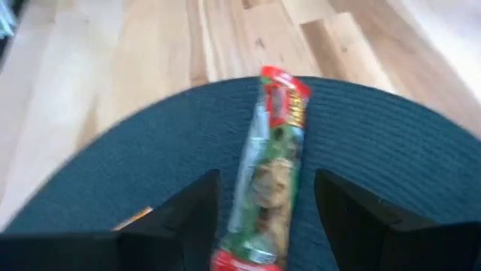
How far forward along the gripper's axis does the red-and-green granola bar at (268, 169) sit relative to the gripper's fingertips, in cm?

The approach depth from the fingertips to the red-and-green granola bar at (268, 169) is about 2.3 cm.

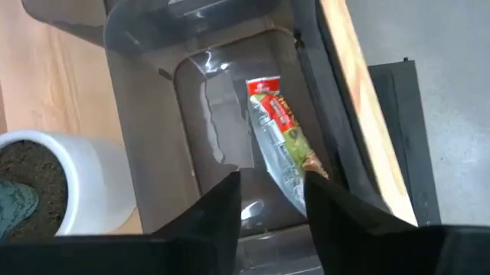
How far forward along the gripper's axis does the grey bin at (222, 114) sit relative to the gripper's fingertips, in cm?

The approach depth from the fingertips to the grey bin at (222, 114) is about 12.6 cm.

